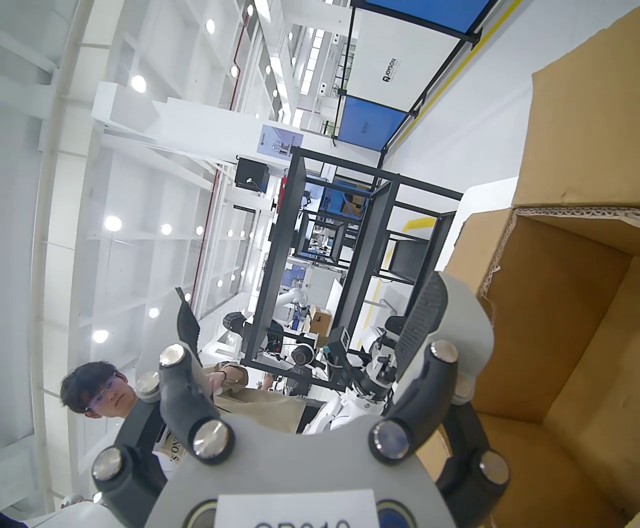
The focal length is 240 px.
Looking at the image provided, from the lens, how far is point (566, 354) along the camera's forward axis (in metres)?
0.250

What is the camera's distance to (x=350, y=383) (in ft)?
1.616

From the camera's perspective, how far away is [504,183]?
456 mm

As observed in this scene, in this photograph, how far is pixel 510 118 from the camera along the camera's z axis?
1.310 metres

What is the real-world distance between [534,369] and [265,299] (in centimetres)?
71.4

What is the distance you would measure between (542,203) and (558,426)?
0.878 feet

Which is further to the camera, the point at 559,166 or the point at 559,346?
the point at 559,346

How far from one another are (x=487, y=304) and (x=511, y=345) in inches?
2.28

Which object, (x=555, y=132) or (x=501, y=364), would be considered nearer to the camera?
(x=555, y=132)

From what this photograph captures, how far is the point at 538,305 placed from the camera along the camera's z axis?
239 millimetres

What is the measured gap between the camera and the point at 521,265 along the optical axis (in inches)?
9.10

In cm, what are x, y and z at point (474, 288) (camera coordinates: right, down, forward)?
(17.0, 2.4, 24.5)

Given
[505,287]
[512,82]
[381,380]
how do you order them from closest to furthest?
[505,287] → [381,380] → [512,82]

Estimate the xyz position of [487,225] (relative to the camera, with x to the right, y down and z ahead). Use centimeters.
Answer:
(18.7, -4.3, 24.5)

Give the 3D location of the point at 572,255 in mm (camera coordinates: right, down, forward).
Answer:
(268, -12, 225)

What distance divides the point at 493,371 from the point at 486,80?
2.290 metres

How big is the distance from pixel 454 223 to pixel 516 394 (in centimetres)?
45.4

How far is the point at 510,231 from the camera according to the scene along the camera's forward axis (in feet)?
0.734

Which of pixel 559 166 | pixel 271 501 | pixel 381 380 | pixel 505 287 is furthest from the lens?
pixel 381 380

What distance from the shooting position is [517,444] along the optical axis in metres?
0.242

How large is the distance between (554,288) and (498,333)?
0.074 meters

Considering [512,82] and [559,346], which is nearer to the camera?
[559,346]

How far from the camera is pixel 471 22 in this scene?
169.9 cm
